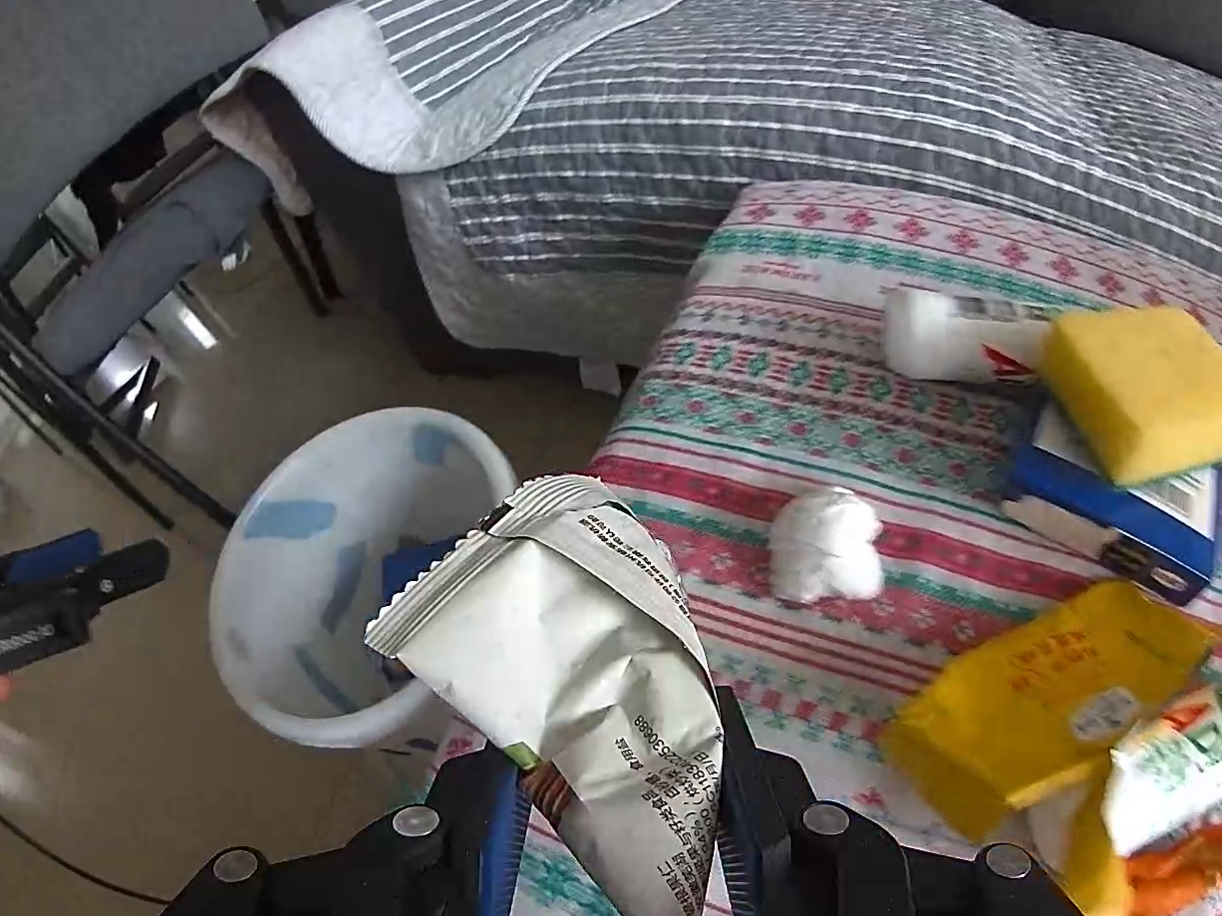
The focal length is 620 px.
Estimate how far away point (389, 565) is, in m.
0.403
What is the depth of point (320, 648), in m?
0.369
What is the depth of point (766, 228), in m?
0.297
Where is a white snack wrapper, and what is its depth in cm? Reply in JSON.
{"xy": [553, 629], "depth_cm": 10.1}
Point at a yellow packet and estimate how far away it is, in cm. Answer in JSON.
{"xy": [1013, 723], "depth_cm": 13.4}
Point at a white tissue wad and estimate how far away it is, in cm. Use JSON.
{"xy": [824, 534], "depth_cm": 18.9}
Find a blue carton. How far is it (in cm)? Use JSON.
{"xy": [1095, 516], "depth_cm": 16.2}
